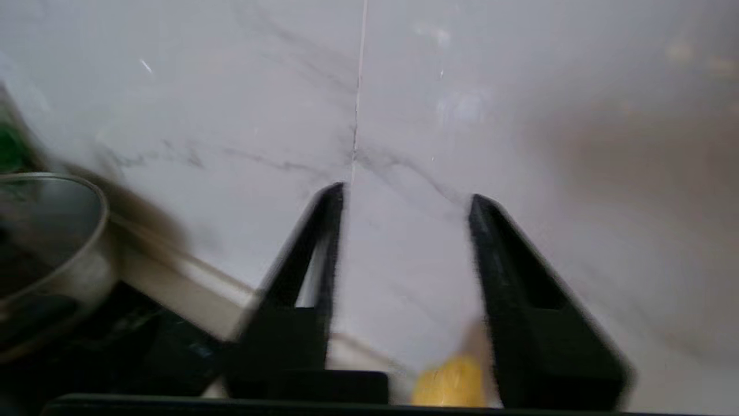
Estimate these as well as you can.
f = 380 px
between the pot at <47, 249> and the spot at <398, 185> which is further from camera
the pot at <47, 249>
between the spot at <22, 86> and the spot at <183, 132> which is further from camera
the spot at <22, 86>
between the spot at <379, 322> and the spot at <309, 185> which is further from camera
the spot at <379, 322>
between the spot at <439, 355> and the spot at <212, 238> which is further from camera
the spot at <212, 238>
